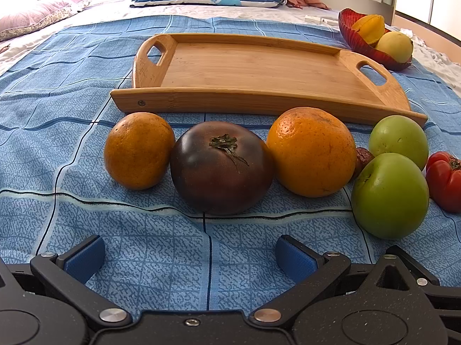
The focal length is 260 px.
less depth (the green fruit at (389,194) vs the wooden tray) = the green fruit
the dark purple tomato depth from viewpoint = 148 millimeters
the dark purple tomato_width = 64 millimeters
